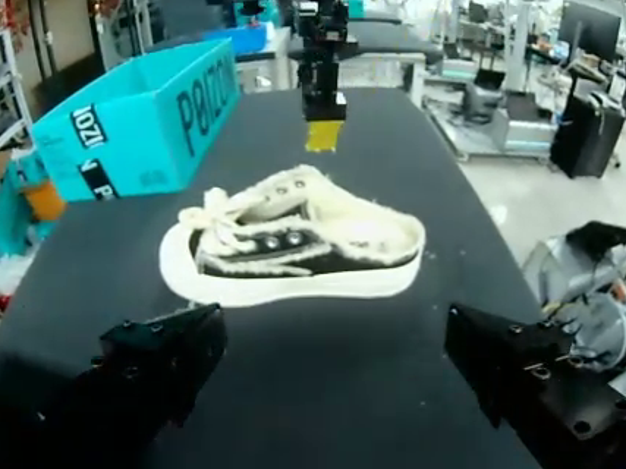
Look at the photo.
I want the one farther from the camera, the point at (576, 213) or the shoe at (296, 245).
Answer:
the point at (576, 213)
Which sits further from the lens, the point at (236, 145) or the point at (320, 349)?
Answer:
the point at (236, 145)
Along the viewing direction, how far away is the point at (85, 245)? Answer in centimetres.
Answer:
35.8cm
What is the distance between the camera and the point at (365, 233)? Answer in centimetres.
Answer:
29.1cm
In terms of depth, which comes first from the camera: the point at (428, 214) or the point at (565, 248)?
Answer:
the point at (428, 214)
